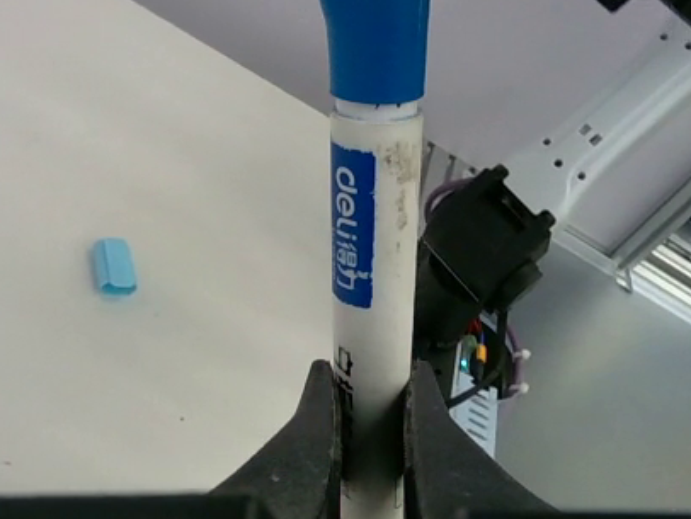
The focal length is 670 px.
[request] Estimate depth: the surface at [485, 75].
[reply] Roughly 0.746 m
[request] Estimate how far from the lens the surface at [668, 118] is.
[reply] Roughly 0.449 m
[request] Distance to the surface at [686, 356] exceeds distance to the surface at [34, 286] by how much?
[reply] Roughly 0.331 m
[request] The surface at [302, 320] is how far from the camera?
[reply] Roughly 0.512 m
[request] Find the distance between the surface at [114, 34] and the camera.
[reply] Roughly 0.655 m
